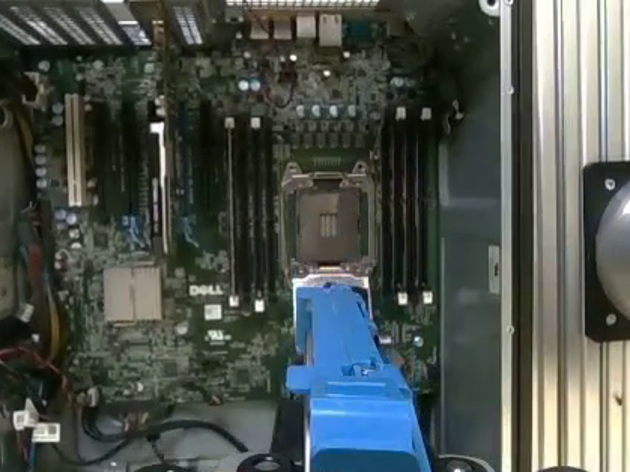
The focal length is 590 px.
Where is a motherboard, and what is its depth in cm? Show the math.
Pixel: (214, 181)
Endpoints: (52, 222), (437, 203)
Span in pixels = sqrt((437 - 52)^2 + (222 - 203)^2) = 385 px
Physical span: about 30.9 cm
Distance = focal length * physical span / span in pixels = 590 * 30.9 / 385 = 47.4 cm
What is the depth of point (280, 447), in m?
0.116
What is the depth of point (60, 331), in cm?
41.1
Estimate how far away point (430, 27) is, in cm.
41.9
